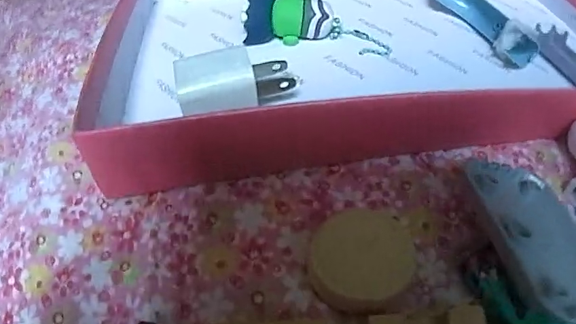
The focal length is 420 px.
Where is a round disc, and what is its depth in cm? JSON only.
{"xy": [363, 260], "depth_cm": 11.6}
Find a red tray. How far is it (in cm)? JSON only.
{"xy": [274, 157], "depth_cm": 14.0}
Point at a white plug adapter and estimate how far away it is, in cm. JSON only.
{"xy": [216, 82], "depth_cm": 13.8}
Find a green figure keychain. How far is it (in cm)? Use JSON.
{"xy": [291, 18], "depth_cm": 18.4}
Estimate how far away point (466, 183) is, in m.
0.134
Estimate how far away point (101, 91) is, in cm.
14.2
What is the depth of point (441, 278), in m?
0.126
